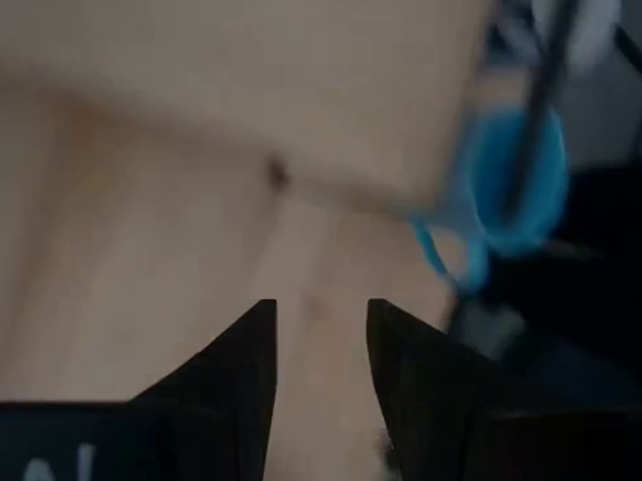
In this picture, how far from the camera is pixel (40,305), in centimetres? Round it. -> 23 centimetres
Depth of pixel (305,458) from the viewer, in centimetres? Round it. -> 35 centimetres
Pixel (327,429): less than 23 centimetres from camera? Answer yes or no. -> no
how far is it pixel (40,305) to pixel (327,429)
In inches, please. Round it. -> 9 inches
